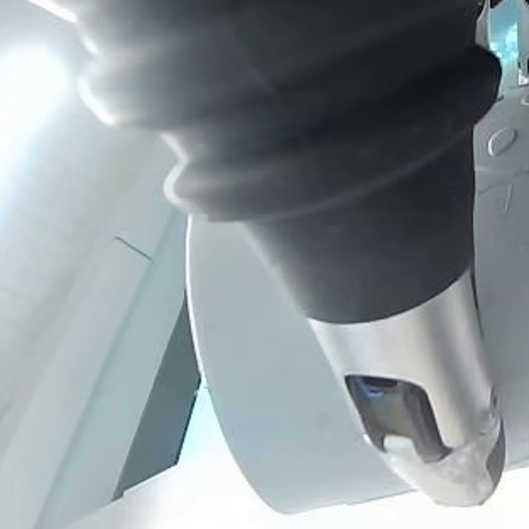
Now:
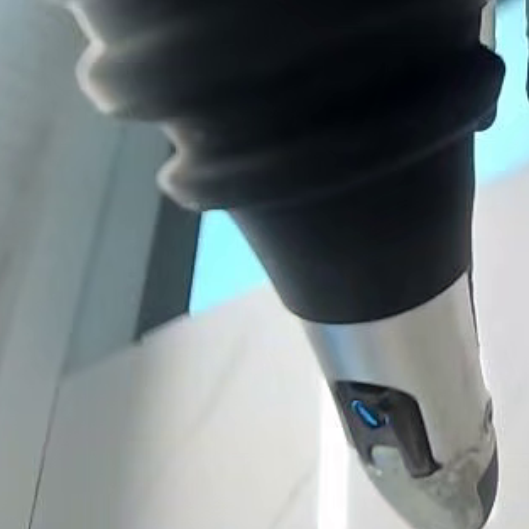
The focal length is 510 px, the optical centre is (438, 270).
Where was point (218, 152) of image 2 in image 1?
on the gripper
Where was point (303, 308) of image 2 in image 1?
on the gripper
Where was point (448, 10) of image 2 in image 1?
on the gripper
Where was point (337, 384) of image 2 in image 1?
on the gripper
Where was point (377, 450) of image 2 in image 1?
on the gripper
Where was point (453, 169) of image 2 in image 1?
on the gripper
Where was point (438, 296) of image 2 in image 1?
on the gripper
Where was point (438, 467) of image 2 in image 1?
on the gripper
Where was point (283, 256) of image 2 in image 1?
on the gripper
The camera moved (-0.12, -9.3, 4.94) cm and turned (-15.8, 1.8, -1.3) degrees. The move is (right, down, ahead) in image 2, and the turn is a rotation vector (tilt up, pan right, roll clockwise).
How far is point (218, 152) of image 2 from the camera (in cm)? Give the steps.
Same point in image 1: it moves with the camera, so can't triangulate
Depth by eye: about 5.3 cm
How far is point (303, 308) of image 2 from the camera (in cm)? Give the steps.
Same point in image 1: it moves with the camera, so can't triangulate
Depth by eye: about 6.7 cm
